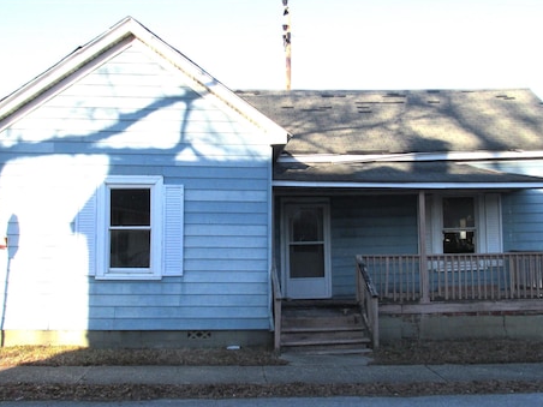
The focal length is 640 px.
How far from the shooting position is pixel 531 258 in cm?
1126

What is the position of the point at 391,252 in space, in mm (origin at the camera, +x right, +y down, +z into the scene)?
(2368, 975, 12597)

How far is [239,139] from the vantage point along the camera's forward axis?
1038cm

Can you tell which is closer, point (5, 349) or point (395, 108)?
point (5, 349)

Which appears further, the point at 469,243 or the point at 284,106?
the point at 284,106

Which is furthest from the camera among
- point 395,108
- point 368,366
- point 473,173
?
point 395,108

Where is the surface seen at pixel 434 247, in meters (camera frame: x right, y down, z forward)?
(3.22, 0.88, 12.57)

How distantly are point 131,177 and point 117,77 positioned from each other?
1649 millimetres

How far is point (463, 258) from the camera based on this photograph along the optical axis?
37.7 ft

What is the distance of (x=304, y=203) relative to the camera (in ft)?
41.4

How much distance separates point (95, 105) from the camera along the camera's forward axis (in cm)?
1026

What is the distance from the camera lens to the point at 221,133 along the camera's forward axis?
10353mm

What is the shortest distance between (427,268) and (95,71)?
6496 mm

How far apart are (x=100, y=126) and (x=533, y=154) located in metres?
8.31

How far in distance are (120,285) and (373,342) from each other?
4115 mm

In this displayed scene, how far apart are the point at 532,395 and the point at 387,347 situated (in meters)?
3.15

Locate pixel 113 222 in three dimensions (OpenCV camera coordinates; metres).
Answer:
(-2.54, 0.31, 10.24)

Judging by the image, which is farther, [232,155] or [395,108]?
[395,108]

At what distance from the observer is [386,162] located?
41.7 feet

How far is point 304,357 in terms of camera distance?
375 inches

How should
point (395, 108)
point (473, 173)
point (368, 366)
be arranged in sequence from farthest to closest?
point (395, 108) > point (473, 173) > point (368, 366)

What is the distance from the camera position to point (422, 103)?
600 inches

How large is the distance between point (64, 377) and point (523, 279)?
7.85 metres
